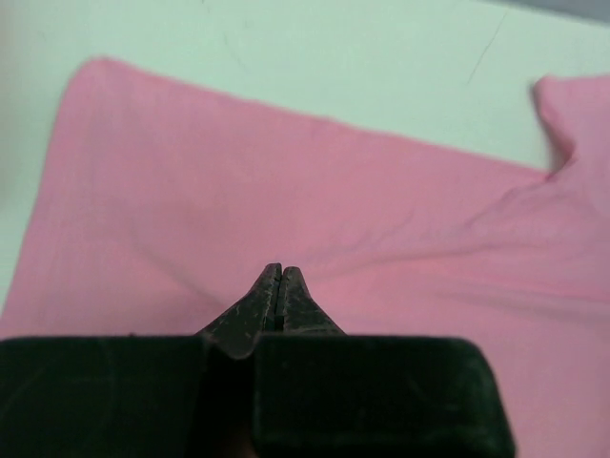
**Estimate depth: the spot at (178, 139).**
11.5 inches, roughly.

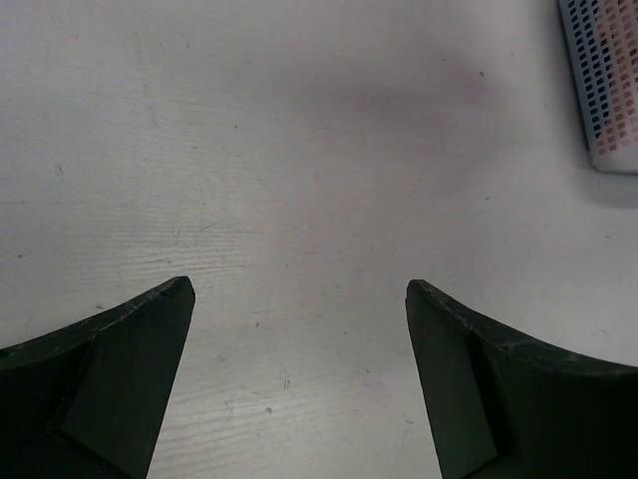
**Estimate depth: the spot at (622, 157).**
17.9 inches, roughly.

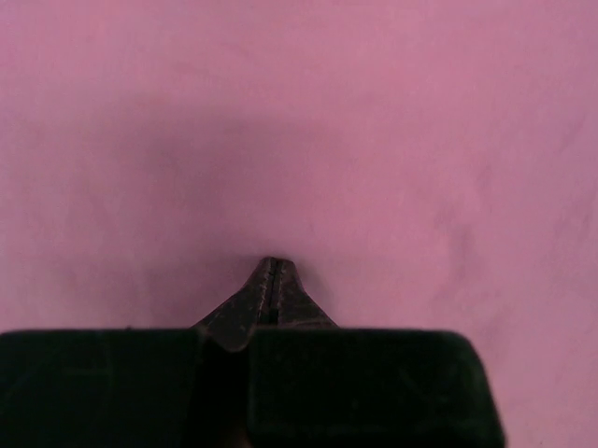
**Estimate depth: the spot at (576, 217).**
5.9 inches, roughly.

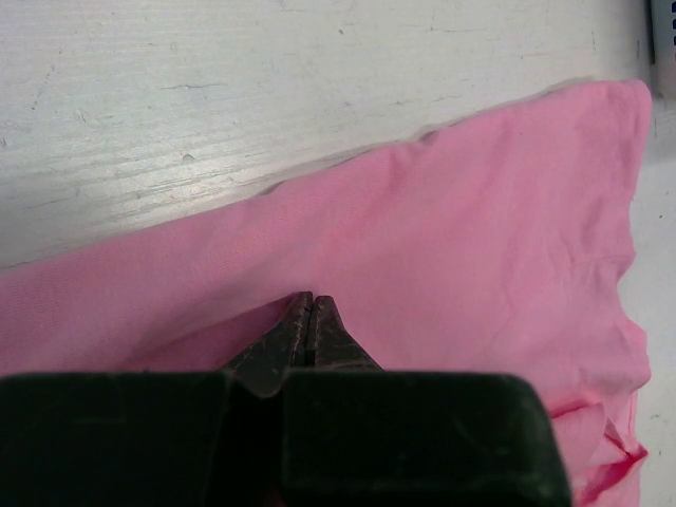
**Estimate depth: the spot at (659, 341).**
13.2 inches, roughly.

